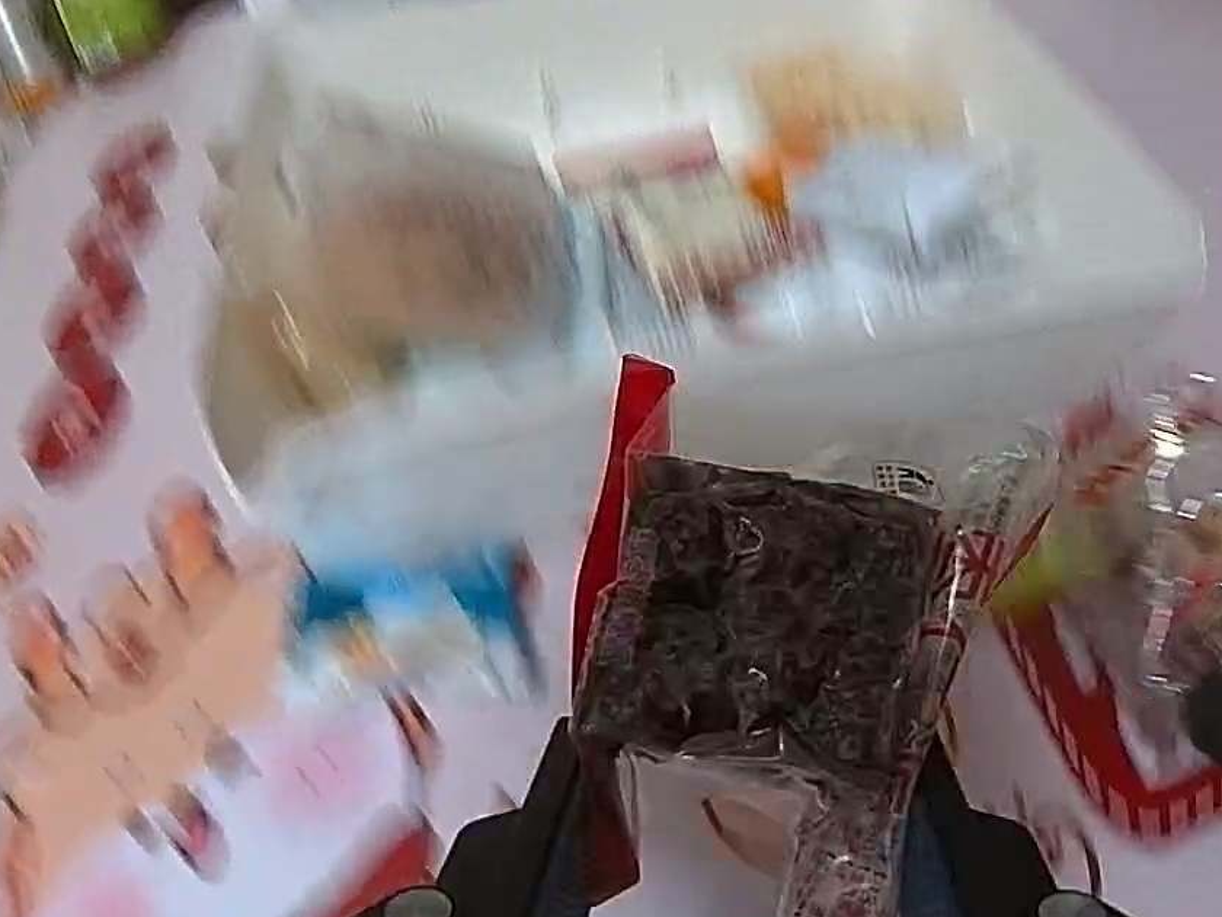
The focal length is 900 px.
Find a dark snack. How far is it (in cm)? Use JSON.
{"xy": [755, 633], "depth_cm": 10.3}
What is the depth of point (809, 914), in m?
0.11
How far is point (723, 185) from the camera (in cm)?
31.7
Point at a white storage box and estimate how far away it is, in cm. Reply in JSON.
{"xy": [554, 61], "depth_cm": 36.9}
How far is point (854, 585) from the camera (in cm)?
10.6
